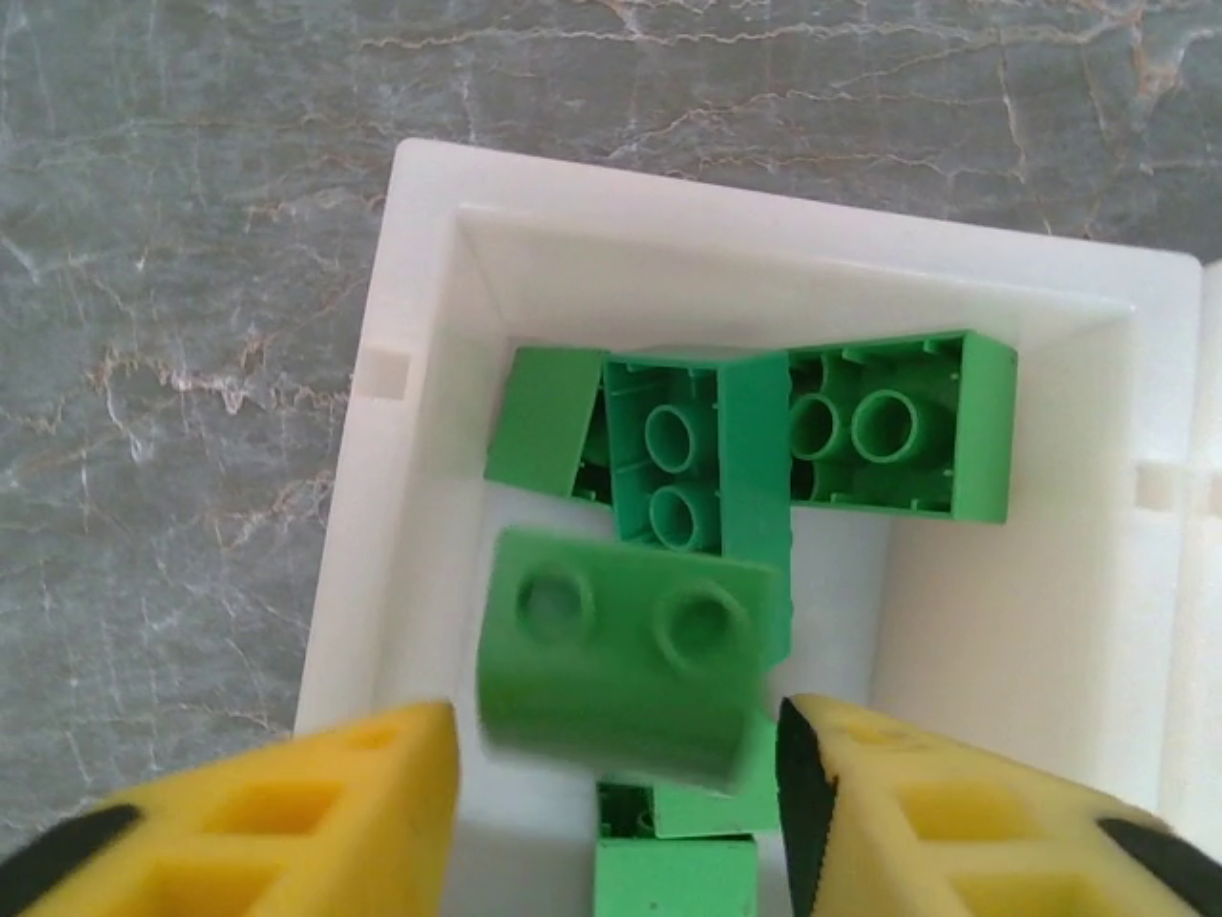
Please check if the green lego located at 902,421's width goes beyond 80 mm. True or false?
false
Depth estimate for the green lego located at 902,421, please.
126 mm
